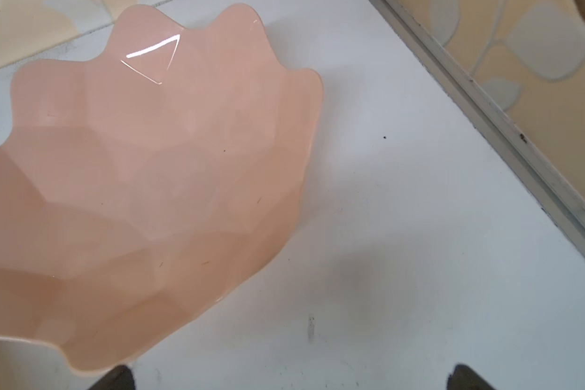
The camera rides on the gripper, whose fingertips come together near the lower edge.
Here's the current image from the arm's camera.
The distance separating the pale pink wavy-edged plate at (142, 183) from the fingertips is 21.5 centimetres.
